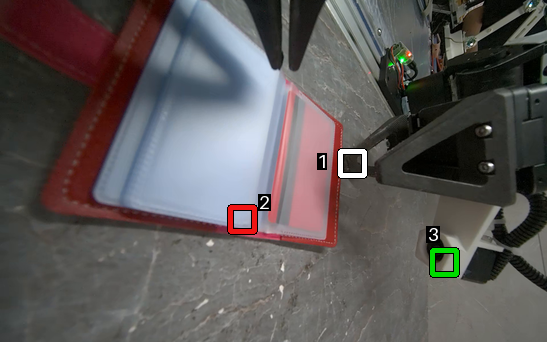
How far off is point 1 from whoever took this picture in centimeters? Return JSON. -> {"estimate_cm": 19.6}
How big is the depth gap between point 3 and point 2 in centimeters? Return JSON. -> {"estimate_cm": 6.1}
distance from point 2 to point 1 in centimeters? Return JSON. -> {"estimate_cm": 13.7}
